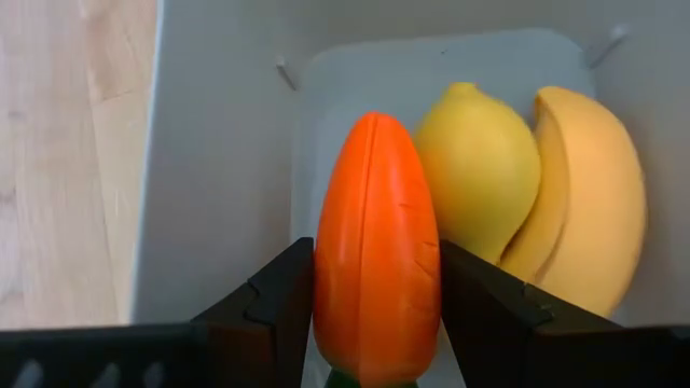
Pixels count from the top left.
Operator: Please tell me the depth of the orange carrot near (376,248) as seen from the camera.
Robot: Depth: 8.9 centimeters.
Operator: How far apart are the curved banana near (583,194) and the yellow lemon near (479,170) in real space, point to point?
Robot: Looks like 3.3 centimeters.
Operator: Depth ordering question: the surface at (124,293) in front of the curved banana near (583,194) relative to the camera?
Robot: No
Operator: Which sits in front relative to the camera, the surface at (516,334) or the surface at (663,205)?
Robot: The surface at (516,334).
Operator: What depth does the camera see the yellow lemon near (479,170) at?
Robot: Around 10.1 centimeters.
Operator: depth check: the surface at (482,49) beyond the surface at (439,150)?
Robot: Yes
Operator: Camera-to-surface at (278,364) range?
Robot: The camera is 6.5 centimeters from the surface at (278,364).
